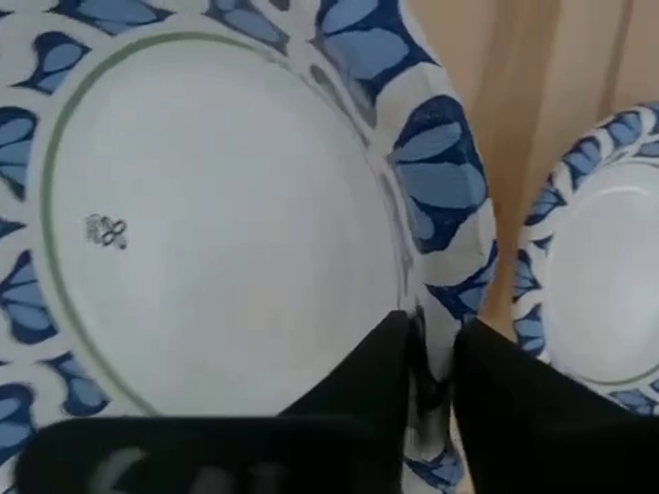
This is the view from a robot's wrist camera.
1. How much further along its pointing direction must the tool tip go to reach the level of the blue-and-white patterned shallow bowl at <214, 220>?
7.4 centimetres from the fingertips.
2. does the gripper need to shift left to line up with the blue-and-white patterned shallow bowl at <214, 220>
yes
